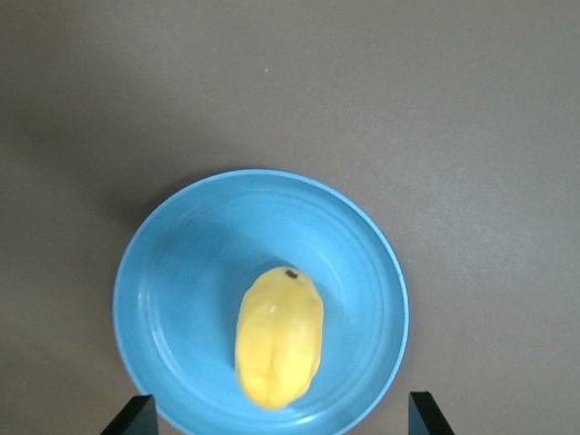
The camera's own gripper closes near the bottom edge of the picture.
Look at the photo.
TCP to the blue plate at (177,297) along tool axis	137mm
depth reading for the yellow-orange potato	244mm
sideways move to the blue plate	82mm left
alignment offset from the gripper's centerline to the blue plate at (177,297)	82mm left, 22mm up
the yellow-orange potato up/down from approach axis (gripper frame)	10mm up
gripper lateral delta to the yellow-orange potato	8mm left
